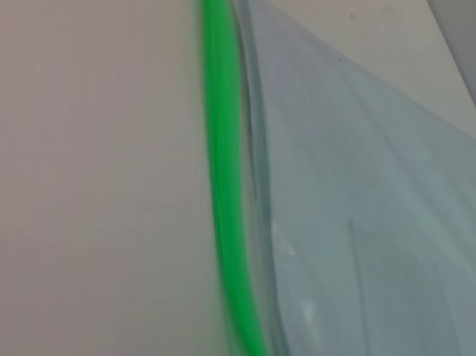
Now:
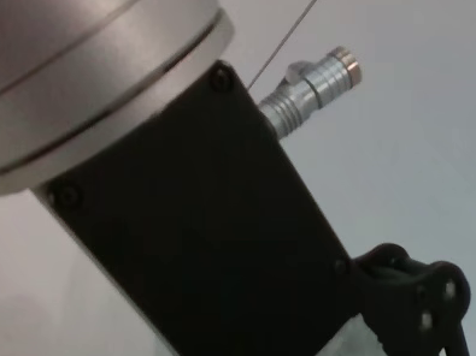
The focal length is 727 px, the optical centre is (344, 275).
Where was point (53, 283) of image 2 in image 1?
out of view
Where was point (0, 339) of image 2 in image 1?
out of view
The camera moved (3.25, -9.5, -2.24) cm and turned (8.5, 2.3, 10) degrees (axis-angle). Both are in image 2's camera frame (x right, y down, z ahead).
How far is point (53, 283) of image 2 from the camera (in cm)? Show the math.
Same point in image 1: out of view, so can't triangulate
Depth by eye ≈ 35.2 cm
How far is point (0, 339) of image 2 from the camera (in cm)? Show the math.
Same point in image 1: out of view, so can't triangulate
Depth by eye ≈ 31.4 cm
